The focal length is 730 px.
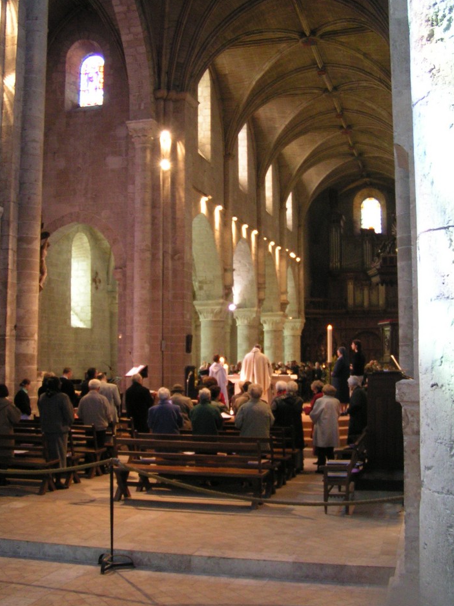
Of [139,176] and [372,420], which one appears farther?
[139,176]

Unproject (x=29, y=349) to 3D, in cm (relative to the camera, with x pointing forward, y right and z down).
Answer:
(1182, -320, 76)

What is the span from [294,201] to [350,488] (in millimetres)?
30732

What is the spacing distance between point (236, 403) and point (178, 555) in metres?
5.63

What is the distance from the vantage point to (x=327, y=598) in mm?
5063

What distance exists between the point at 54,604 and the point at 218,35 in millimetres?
18003

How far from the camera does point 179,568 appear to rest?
577cm

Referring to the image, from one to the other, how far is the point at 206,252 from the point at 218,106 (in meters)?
5.15

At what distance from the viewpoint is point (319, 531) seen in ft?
22.0

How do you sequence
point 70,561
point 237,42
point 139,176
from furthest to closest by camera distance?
point 237,42, point 139,176, point 70,561

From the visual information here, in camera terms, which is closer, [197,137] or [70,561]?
[70,561]

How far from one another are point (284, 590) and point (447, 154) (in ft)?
12.1

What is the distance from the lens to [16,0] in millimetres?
11651

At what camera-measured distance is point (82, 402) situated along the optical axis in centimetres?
1043

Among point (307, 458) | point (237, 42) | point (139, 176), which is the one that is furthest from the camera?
point (237, 42)

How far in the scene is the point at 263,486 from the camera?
8.65m

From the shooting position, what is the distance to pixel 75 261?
25.9 meters

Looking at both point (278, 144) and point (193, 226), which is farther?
point (278, 144)

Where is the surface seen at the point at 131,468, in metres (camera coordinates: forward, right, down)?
(6.95, -0.91, 1.57)

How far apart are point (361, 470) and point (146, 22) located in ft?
45.0

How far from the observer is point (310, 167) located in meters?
35.7

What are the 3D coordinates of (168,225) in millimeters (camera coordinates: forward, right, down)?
(18889, -1529, -2009)

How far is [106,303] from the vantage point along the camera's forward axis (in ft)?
88.4
